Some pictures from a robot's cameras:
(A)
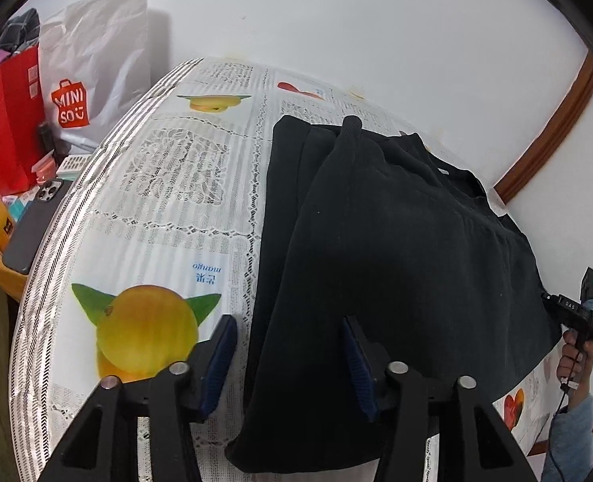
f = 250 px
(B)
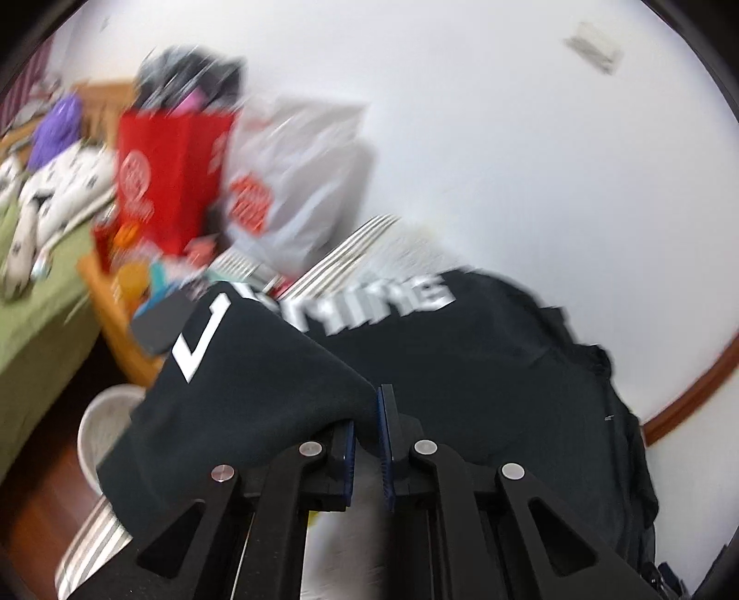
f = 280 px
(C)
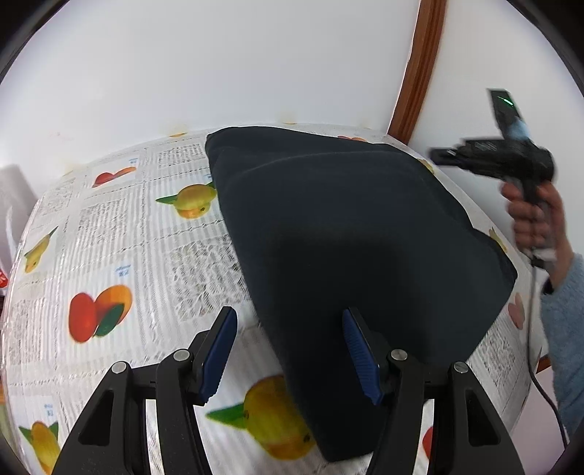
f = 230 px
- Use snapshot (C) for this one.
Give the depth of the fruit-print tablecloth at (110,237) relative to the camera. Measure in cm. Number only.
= 19.4
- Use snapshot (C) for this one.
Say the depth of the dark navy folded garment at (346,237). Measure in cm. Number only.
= 14.5
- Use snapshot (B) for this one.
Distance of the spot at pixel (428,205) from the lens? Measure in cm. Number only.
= 46.7
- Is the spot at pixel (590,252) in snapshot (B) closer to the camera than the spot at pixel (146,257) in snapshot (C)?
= No
